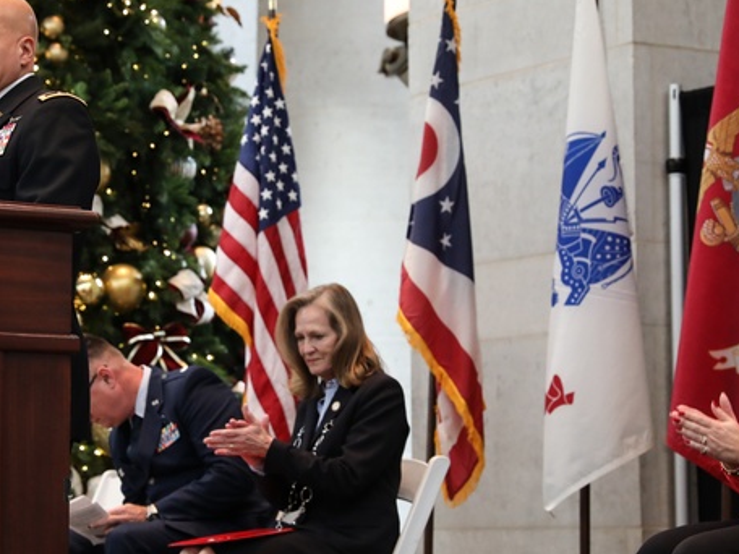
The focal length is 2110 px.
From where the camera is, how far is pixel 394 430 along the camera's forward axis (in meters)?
5.26

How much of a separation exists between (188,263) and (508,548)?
1421mm

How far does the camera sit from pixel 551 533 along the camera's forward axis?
661 centimetres

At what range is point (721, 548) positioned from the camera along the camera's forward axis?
3.93 metres

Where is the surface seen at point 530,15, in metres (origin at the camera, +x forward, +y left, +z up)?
(6.91, -0.52, 0.85)

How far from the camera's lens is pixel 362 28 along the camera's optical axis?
13.3 metres

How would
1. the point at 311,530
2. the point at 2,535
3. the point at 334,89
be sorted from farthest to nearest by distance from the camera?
the point at 334,89 > the point at 311,530 > the point at 2,535

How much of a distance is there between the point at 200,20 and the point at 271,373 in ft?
4.36

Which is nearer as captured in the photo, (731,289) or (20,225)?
(20,225)

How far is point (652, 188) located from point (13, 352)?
3.40 metres

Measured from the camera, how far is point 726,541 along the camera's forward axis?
12.9 feet

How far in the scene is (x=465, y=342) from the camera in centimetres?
635

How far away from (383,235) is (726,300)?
24.5ft

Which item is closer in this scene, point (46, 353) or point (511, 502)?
point (46, 353)

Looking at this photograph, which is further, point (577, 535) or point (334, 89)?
point (334, 89)

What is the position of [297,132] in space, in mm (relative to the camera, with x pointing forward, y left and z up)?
(13351, 456, 917)

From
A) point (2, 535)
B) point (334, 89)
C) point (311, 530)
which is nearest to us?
point (2, 535)

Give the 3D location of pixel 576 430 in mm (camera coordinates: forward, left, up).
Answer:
(6043, -585, -435)

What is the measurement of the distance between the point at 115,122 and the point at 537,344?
60.3 inches

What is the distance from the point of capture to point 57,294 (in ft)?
11.6

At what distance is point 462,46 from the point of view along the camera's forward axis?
714cm

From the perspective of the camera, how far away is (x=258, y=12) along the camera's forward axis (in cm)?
1215

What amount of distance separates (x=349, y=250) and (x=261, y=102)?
6.02 m
